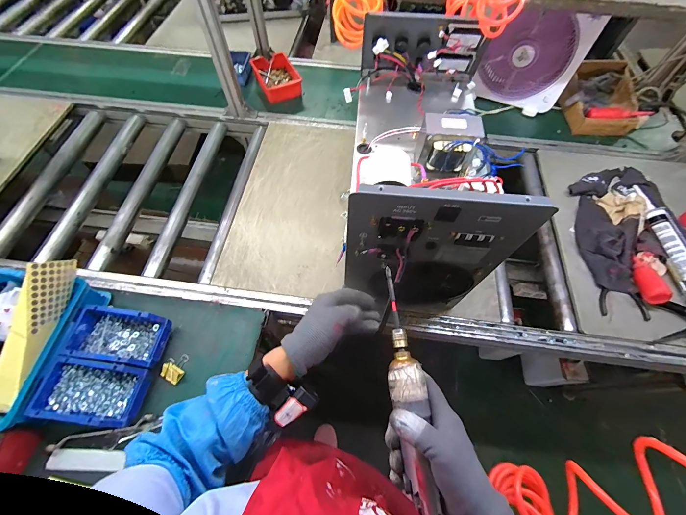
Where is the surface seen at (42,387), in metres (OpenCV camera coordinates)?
(-0.542, 0.234, 0.531)

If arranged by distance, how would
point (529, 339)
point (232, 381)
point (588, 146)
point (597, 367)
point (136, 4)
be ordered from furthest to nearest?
point (136, 4) > point (597, 367) > point (588, 146) > point (529, 339) > point (232, 381)

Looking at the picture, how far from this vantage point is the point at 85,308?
593 mm

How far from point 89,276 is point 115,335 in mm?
195

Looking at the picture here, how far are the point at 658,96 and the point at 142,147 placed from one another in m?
1.814

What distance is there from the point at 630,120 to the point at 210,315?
1360 mm

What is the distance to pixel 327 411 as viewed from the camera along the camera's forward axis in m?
1.603

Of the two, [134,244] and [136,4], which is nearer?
[134,244]

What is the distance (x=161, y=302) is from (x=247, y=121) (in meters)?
0.676

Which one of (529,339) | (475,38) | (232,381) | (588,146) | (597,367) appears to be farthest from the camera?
(597,367)

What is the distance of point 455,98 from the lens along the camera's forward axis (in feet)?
2.235

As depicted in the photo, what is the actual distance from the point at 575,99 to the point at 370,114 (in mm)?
792

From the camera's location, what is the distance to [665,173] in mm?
911

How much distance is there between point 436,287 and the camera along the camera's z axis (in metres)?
0.614

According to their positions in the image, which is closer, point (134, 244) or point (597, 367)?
point (134, 244)

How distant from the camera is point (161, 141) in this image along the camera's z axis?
0.975m

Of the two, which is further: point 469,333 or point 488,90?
point 488,90

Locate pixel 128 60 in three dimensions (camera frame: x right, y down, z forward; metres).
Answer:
(-0.887, -0.814, 1.220)

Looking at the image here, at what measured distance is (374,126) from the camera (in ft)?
2.096

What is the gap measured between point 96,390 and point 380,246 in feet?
1.957

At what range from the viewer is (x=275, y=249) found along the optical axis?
76.5 centimetres

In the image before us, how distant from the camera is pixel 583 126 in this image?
95.3 centimetres

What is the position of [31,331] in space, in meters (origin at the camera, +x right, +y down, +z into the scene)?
(-0.548, 0.130, 0.519)
